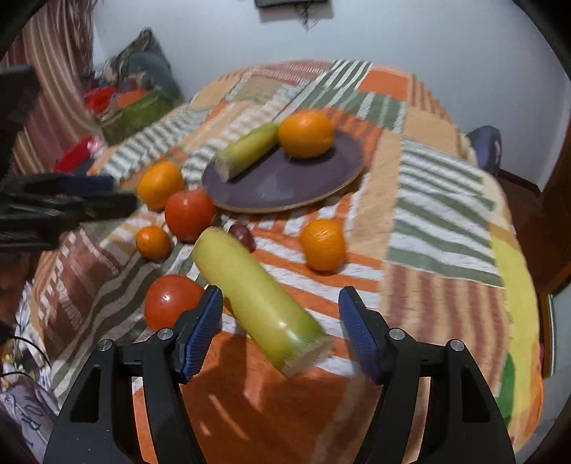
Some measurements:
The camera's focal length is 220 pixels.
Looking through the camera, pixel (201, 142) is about 35.6 cm away.
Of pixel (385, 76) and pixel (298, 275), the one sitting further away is pixel (385, 76).
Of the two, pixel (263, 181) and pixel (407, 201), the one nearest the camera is pixel (407, 201).
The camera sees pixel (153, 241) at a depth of 17.5 cm.
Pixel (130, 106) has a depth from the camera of 102.4 cm.
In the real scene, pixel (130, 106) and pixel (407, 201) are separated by 161.8 cm, point to point.
